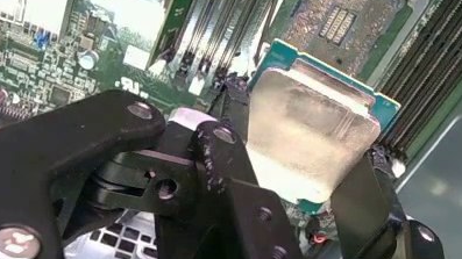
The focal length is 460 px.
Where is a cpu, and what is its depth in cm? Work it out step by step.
Pixel: (308, 138)
Endpoints: (250, 101), (357, 160)
Size in the image = √((357 - 250)² + (160 - 101)²) = 122 px
Physical size ≈ 4.0 cm
Distance from the camera = focal length × physical size / size in the image = 460 × 4.0 / 122 = 15.1 cm
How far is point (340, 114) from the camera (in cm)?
14.0
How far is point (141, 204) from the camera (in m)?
0.102
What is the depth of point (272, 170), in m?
0.153
